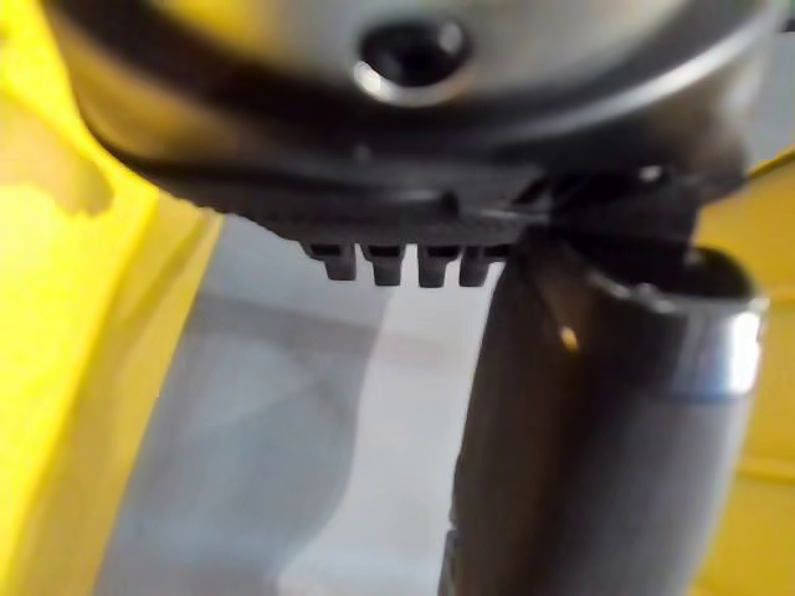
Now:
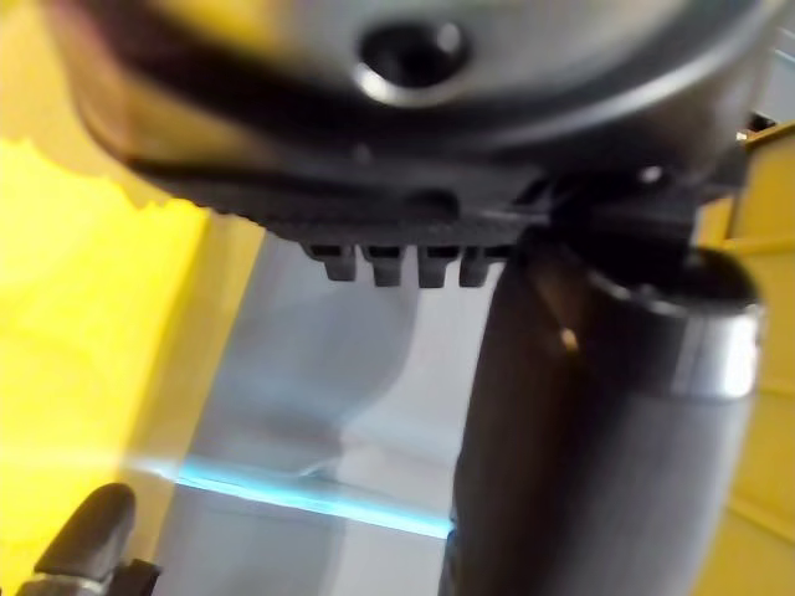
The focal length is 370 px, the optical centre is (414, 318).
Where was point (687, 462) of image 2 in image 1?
moved
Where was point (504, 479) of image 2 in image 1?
on the gripper
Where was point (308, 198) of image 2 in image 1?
on the gripper
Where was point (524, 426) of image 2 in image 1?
on the gripper
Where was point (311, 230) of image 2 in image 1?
on the gripper
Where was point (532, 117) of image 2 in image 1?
on the gripper
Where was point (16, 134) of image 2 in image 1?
out of view
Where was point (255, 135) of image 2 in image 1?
on the gripper
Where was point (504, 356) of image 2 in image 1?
on the gripper
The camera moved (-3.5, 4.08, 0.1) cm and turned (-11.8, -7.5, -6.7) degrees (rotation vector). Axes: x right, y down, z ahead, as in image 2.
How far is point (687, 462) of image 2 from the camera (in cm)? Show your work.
In image 1: it moved, so can't triangulate
Depth by eye ≈ 4.6 cm
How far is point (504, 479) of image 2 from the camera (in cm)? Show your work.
In image 1: it moves with the camera, so can't triangulate
Depth by eye ≈ 6.0 cm
